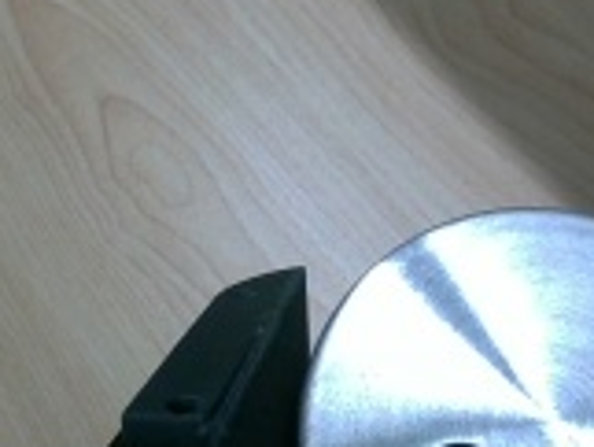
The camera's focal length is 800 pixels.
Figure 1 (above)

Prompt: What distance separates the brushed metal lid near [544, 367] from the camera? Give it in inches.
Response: Approx. 3.3 in.

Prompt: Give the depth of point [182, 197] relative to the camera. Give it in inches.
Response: Approx. 12.4 in.

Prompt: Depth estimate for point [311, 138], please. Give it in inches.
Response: Approx. 12.8 in.

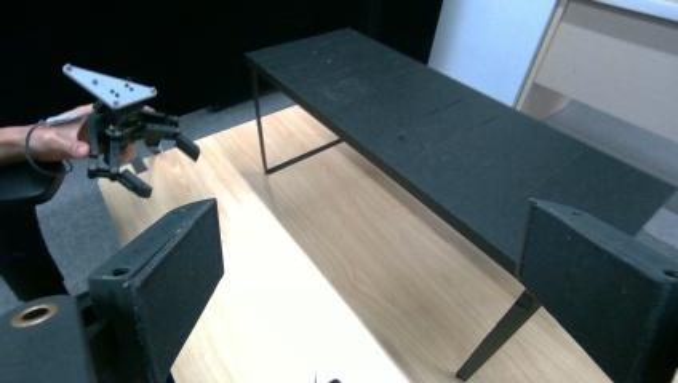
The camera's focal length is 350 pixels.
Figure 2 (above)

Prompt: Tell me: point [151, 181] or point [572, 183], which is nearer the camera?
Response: Point [572, 183].

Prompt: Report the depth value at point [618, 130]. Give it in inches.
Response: Approx. 78.9 in.

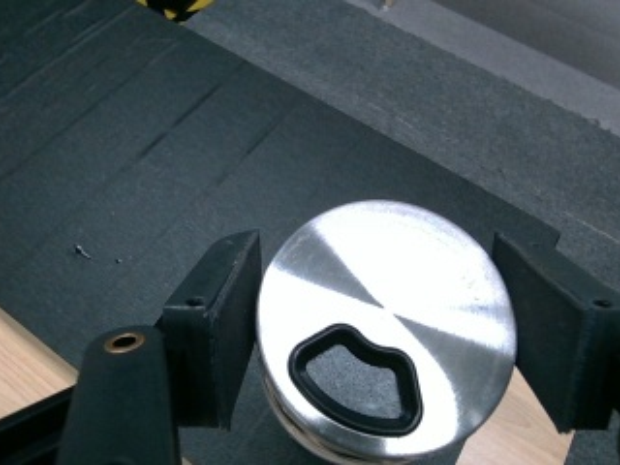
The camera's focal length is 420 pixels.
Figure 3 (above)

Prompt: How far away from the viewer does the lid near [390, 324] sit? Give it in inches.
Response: Approx. 3.4 in.

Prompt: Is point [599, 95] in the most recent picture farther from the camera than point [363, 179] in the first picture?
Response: Yes.

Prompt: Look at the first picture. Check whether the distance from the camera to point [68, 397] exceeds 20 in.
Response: No.

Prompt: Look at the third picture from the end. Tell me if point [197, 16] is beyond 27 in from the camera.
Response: No.

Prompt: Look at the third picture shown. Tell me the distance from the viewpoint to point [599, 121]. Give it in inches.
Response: Approx. 63.0 in.

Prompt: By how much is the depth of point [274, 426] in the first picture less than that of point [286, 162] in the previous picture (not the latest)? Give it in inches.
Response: 25.7 in.

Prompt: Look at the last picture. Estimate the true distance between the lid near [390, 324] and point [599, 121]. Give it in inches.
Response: Approx. 76.9 in.

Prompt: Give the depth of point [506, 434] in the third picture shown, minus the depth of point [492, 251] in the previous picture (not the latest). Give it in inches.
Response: 4.8 in.

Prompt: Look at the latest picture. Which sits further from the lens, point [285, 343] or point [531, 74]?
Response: Point [531, 74].

